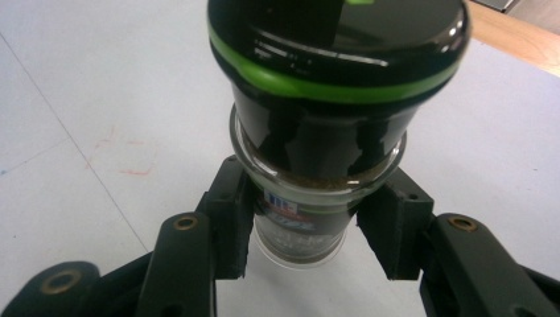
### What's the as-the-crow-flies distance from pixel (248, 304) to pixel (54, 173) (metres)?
0.147

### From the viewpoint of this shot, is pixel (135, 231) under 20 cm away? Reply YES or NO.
YES

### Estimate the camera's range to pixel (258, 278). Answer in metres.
0.146

